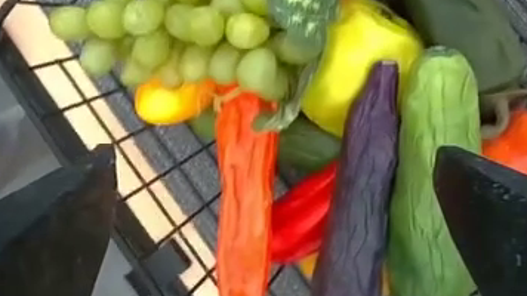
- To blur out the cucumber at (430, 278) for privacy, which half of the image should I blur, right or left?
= right
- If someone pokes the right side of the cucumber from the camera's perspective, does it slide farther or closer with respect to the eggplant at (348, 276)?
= closer
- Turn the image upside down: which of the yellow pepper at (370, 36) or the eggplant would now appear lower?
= the yellow pepper
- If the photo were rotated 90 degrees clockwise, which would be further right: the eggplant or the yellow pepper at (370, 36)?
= the yellow pepper
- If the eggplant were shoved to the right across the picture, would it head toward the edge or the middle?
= the edge
